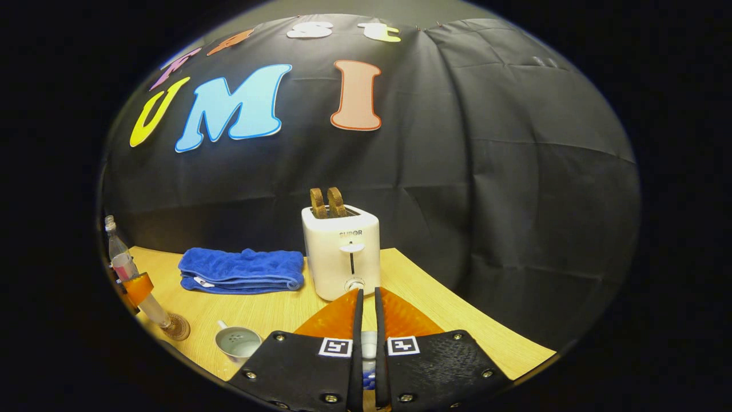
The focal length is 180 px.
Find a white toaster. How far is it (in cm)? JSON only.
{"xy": [341, 238], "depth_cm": 26.7}
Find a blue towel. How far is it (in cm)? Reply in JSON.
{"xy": [250, 272], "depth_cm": 31.2}
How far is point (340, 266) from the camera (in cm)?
27.6
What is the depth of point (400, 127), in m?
0.520
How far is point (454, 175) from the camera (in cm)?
47.1
